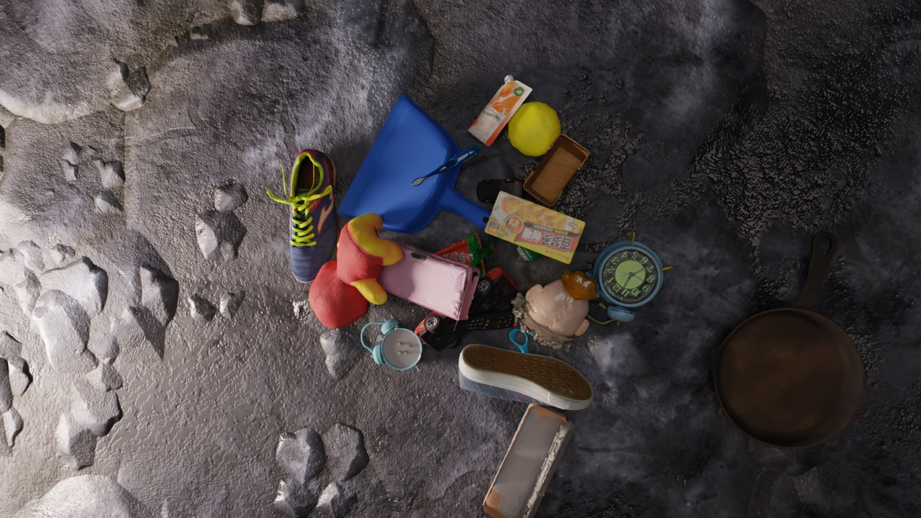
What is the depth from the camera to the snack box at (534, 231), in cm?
109.7
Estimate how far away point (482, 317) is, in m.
1.118
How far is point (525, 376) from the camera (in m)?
1.091
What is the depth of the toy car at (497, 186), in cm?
115.6
